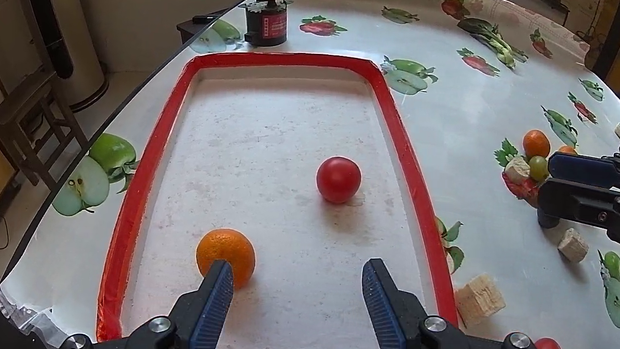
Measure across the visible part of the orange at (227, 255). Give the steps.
Real size ≈ 3.5 cm
Edge pixels: (199, 244), (254, 267)
Size in the image = sqrt((254 - 199)^2 + (267 - 244)^2) = 60 px
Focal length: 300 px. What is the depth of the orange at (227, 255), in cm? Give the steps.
Depth = focal length * real size / size in the image = 300 * 3.5 / 60 = 17.5 cm
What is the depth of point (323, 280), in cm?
18.6
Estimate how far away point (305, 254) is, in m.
0.20
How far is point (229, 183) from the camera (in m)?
0.23
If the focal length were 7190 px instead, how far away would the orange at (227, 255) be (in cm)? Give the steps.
Depth = focal length * real size / size in the image = 7190 * 3.5 / 60 = 419.4 cm
